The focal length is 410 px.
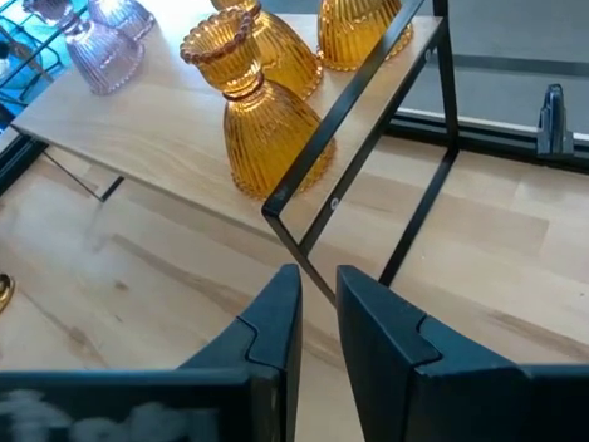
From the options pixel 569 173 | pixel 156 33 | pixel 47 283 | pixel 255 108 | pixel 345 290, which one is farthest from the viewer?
pixel 47 283

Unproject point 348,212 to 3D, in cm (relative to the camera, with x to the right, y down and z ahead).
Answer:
(5.3, -0.8, 40.1)

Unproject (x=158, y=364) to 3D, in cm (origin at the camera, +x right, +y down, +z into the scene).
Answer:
(-12.7, 13.4, 38.0)

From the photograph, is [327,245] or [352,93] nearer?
[352,93]

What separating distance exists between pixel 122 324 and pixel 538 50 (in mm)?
1766

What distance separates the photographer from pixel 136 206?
521mm

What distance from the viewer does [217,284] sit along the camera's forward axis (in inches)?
16.05

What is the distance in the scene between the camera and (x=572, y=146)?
33.2cm

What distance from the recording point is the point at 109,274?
1.539 feet

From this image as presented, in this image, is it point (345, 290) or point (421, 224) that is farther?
point (421, 224)

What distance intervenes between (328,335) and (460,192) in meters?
0.174

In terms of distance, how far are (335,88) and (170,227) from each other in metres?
0.281

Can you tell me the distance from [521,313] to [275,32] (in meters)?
0.264

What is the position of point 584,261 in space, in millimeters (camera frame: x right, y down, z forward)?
(215, 30, 303)

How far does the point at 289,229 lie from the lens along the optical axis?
0.209 m

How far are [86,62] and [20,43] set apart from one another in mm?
3400

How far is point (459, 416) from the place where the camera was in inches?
1.97

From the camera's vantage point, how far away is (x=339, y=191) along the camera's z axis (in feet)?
0.774

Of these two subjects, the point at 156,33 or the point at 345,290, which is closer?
the point at 345,290

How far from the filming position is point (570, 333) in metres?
0.281

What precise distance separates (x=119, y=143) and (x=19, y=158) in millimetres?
460

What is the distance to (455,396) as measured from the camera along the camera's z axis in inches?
2.01

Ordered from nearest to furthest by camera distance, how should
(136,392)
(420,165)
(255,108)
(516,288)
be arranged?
(136,392) < (255,108) < (516,288) < (420,165)
